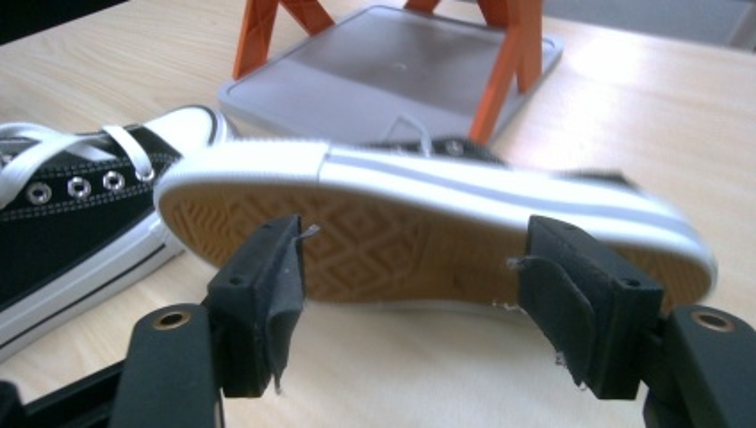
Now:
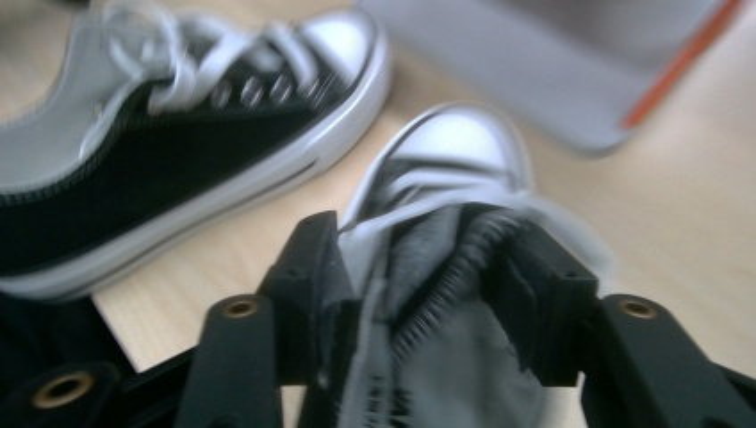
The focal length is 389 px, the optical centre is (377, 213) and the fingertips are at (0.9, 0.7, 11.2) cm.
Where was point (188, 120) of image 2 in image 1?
[4, 217]
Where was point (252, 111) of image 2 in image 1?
[83, 200]
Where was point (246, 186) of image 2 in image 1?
[84, 280]
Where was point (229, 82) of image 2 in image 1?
[48, 177]
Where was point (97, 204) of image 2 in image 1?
out of view
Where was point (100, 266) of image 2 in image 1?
out of view
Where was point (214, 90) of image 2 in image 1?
[28, 187]
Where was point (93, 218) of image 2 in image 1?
out of view
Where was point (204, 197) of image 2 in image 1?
[30, 297]
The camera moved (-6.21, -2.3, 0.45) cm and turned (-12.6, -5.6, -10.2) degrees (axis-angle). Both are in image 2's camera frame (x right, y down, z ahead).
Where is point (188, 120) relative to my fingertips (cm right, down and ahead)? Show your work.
In image 1: (4, 217)
Lens distortion: small
Corrected for the turn = (4, 217) rotated by (12.6, 5.6, 10.2) degrees = (70, 73)
Parallax in x = 70 - 188 = -118 px
Pixels from centre = 70 - 377 = -307 px
Depth = (focal length · move right - pixels from centre · move ahead) / parallax = (389 · (-6.21) - (-307) · 0.45) / (-118) = (-2415.69 - (-138.15)) / (-118) = -2277.54 / (-118) = 19.3 cm
Right of the camera = (x - centre x) · depth / focal length = (188 - 377) · 19.3 / 389 = -9.4 cm
Down from the camera = (y - centre y) · depth / focal length = (120 - 213) · 19.3 / 389 = -4.6 cm
Offset = (right, down, depth) - fingertips = (-9.4, -4.6, 19.3) - (0.9, 0.7, 11.2) = (-10.3, -5.3, 8.1) cm
If I closed now, would that point be between the fingertips? no
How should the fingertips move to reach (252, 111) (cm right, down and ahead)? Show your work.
In image 1: (83, 200)
Lens distortion: small
Corrected for the turn = (83, 200) rotated by (12.6, 5.6, 10.2) degrees = (141, 68)
Parallax in x = 141 - 252 = -111 px
Pixels from centre = 141 - 377 = -236 px
Depth = (focal length · move right - pixels from centre · move ahead) / parallax = (389 · (-6.21) - (-236) · 0.45) / (-111) = (-2415.69 - (-106.2)) / (-111) = -2309.49 / (-111) = 20.8 cm
Right of the camera = (x - centre x) · depth / focal length = (252 - 377) · 20.8 / 389 = -6.7 cm
Down from the camera = (y - centre y) · depth / focal length = (111 - 213) · 20.8 / 389 = -5.5 cm
Offset = (right, down, depth) - fingertips = (-6.7, -5.5, 20.8) - (0.9, 0.7, 11.2) = (-7.6, -6.2, 9.6) cm
If I closed now, would that point be between the fingertips? no
